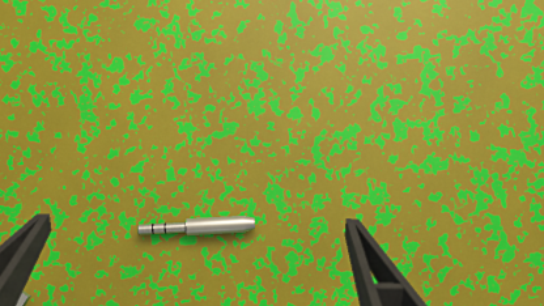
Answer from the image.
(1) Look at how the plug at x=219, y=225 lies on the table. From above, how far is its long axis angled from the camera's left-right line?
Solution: 3°.
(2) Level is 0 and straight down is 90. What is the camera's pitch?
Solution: 83°.
